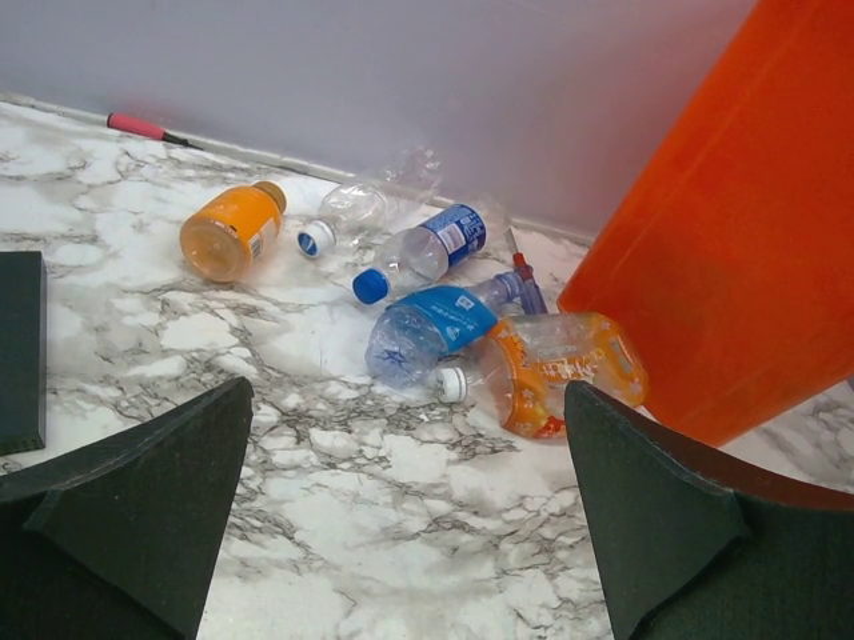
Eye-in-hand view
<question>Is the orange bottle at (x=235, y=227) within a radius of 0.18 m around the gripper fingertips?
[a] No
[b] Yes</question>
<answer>a</answer>
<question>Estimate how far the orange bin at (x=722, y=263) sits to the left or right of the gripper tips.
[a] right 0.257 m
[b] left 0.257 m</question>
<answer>a</answer>
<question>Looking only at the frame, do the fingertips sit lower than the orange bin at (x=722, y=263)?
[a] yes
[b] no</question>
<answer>a</answer>
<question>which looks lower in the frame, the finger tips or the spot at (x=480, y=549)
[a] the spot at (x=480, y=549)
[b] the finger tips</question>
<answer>a</answer>
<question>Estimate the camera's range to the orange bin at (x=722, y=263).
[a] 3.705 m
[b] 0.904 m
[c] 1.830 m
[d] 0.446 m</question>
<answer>d</answer>
